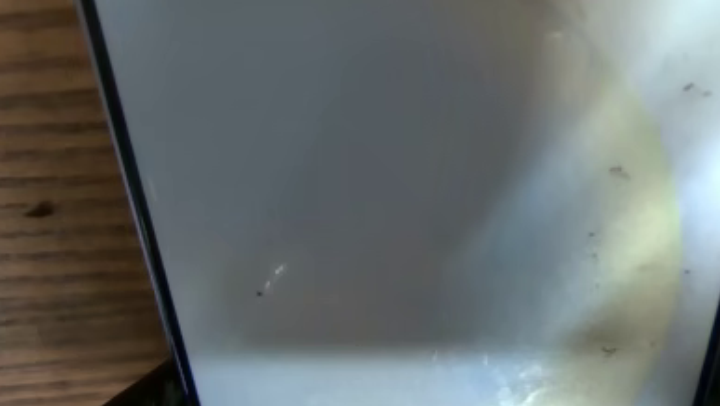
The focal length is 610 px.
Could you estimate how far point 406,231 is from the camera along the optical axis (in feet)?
0.256

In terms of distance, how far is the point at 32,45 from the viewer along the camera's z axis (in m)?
0.077

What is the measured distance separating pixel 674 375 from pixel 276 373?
0.058 meters

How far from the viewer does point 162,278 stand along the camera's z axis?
0.084m

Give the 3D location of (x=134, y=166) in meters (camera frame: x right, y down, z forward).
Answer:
(-0.027, -0.005, 0.077)

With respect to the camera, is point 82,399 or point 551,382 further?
point 82,399

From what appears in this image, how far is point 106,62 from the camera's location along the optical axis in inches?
2.85

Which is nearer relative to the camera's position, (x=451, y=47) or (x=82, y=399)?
(x=451, y=47)

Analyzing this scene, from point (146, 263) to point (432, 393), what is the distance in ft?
0.150

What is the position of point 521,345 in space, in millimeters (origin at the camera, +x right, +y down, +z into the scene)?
(23, 20, 84)

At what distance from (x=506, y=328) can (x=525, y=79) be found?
35 millimetres

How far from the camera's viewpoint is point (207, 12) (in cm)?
6.9

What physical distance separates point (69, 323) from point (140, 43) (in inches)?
1.96

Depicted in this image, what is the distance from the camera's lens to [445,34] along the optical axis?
6.7cm

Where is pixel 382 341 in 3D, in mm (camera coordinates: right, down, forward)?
(3, 19, 86)

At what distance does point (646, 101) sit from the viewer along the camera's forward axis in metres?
0.068

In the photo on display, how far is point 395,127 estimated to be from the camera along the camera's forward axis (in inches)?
2.85

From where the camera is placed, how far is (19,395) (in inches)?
4.25

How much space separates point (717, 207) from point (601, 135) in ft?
0.063

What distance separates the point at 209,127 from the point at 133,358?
0.047m
